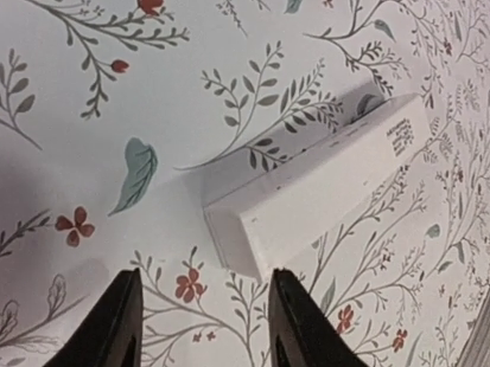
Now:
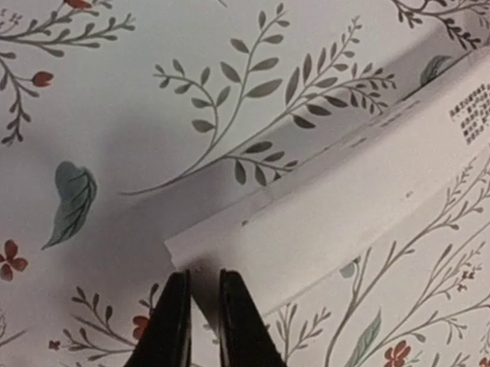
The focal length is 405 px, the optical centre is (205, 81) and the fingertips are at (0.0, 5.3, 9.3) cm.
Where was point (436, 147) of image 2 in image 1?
[379, 155]
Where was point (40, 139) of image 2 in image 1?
[115, 117]
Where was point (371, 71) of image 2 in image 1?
[329, 98]
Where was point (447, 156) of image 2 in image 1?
[385, 163]
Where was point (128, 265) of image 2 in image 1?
[176, 229]
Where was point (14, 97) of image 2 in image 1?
[95, 78]
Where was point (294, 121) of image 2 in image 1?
[285, 126]
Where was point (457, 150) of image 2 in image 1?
[390, 160]
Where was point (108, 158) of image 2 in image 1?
[166, 138]
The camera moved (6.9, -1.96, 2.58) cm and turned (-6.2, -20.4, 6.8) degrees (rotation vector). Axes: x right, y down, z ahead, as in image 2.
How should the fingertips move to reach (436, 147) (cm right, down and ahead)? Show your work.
Same point in image 1: (379, 155)
Lens distortion: noticeable, but triangulation still works here
Corrected for the turn = (379, 155) rotated by (6.2, 20.4, -6.8) degrees = (595, 87)
Shift in x = 595 - 436 = 159 px
Pixels from centre = 595 - 205 = 390 px
Depth = (focal length * move right - pixels from centre * move ahead) / shift = (405 * 6.9 - 390 * 2.58) / 159 = (2794.5 - 1006.2) / 159 = 1788.3 / 159 = 11.2 cm
Right of the camera ≈ 7.2 cm
Down from the camera ≈ 2.1 cm
From the fingertips = (right, down, depth) - fingertips = (7.2, 2.1, 11.2) - (0.0, 5.3, 9.3) = (7.2, -3.2, 1.9) cm
Is that point where the fingertips would close? no
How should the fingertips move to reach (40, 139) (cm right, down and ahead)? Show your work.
Same point in image 1: (115, 117)
Lens distortion: noticeable, but triangulation still works here
Corrected for the turn = (115, 117) rotated by (6.2, 20.4, -6.8) degrees = (263, 74)
Shift in x = 263 - 40 = 223 px
Pixels from centre = 263 - 205 = 58 px
Depth = (focal length * move right - pixels from centre * move ahead) / shift = (405 * 6.9 - 58 * 2.58) / 223 = (2794.5 - 149.64) / 223 = 2644.86 / 223 = 11.9 cm
Right of the camera ≈ -5.1 cm
Down from the camera ≈ 1.8 cm
From the fingertips = (right, down, depth) - fingertips = (-5.1, 1.8, 11.9) - (0.0, 5.3, 9.3) = (-5.1, -3.5, 2.6) cm
Is that point where the fingertips would close? no
